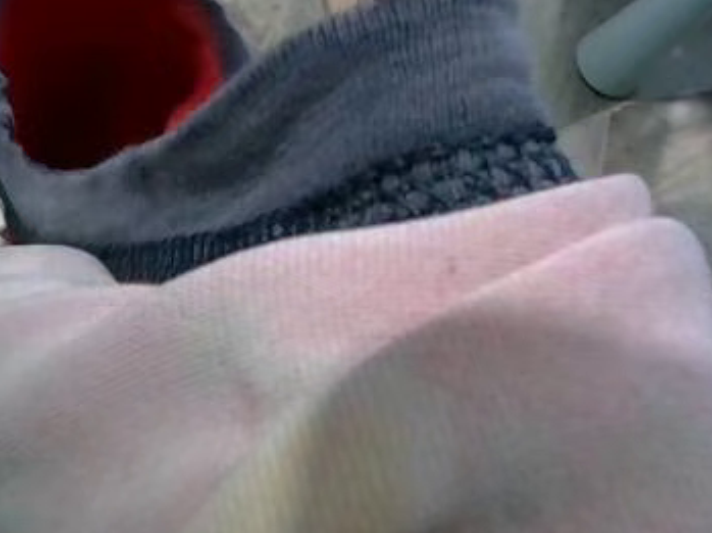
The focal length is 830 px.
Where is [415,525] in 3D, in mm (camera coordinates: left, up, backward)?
(-5, -21, -67)

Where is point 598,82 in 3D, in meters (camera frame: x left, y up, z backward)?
(-0.273, 0.207, -0.931)

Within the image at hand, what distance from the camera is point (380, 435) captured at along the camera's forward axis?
2.77 inches

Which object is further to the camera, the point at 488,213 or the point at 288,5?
the point at 288,5

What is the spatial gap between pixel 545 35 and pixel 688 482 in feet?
3.095

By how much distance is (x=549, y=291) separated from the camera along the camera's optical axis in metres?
0.075

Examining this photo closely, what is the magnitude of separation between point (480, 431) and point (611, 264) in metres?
0.020

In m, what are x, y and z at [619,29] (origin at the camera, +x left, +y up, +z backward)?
(-0.282, 0.254, -0.883)

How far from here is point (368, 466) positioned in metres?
0.069

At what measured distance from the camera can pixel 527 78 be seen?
0.291ft

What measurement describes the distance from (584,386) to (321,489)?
2.4 centimetres

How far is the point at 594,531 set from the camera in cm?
6.9

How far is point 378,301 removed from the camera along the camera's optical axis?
0.076 metres

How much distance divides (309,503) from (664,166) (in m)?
0.977

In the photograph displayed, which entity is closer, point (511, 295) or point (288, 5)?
point (511, 295)

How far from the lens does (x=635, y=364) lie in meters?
0.075

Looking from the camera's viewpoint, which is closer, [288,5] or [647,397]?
[647,397]

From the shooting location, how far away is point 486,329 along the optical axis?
0.073m

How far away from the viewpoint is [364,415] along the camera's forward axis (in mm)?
72

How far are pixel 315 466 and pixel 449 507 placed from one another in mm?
12

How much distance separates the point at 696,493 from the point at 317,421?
3.2 cm
